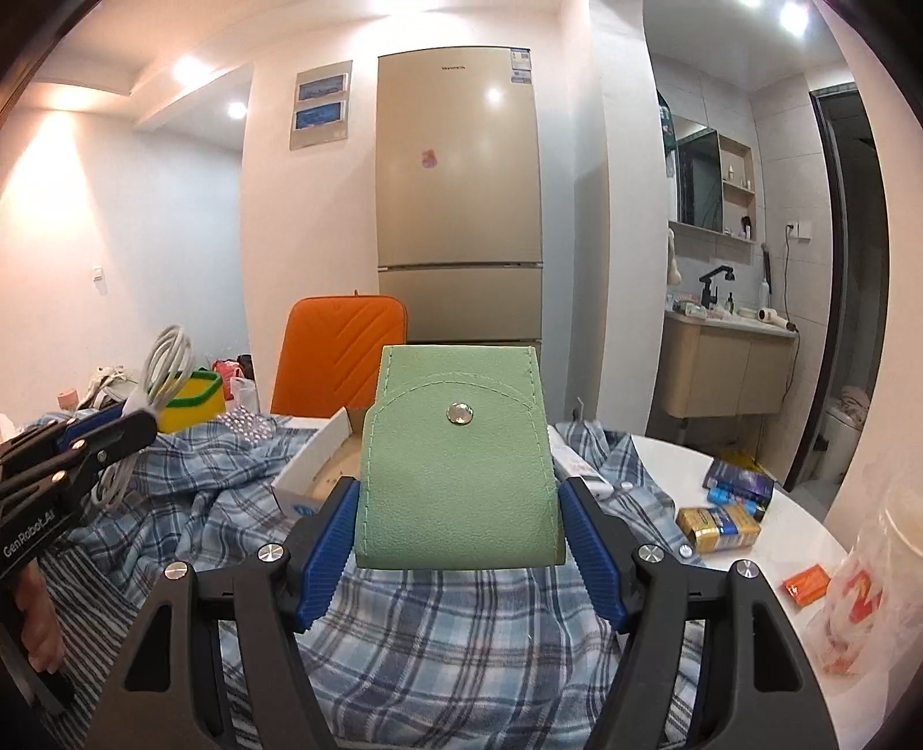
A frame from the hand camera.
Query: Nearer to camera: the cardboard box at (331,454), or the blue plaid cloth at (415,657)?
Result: the blue plaid cloth
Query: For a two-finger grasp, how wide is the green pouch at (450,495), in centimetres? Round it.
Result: 7 cm
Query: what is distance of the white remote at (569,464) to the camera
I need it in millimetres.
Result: 374 mm
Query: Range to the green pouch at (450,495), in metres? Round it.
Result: 0.11 m
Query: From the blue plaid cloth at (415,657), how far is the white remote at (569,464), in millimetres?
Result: 259 mm
